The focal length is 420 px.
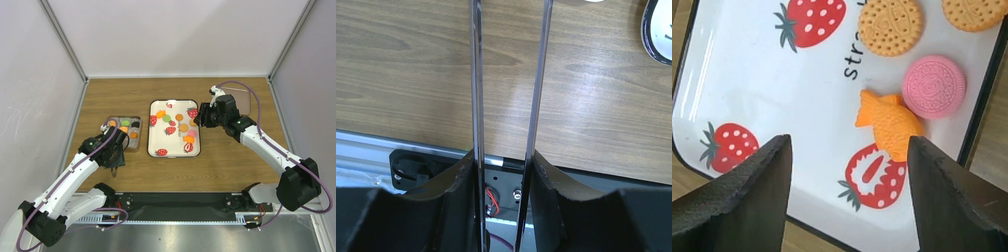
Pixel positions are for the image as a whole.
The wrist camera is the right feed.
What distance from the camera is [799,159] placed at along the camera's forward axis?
1.135ft

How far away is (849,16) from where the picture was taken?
32.0 cm

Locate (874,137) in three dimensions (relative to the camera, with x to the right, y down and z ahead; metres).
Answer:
(0.025, 0.008, 0.306)

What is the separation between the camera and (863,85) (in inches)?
12.50

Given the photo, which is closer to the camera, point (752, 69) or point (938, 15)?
point (938, 15)

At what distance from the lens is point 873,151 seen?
317 mm

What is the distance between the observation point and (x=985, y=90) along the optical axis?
0.881 feet

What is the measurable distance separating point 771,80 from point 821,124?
60 mm

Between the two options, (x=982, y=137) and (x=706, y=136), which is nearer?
(x=982, y=137)

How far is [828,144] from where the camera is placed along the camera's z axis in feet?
1.094

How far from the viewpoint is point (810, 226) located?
1.075 feet

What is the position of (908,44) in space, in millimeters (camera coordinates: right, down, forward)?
(48, -57, 289)

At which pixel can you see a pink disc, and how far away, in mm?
[934,86], 285 mm

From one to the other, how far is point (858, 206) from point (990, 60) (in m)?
0.145

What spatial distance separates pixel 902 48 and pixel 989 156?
0.095 metres

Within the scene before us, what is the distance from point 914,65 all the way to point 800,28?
0.339 ft

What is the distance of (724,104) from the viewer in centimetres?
37.7

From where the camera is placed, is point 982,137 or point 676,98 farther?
point 676,98
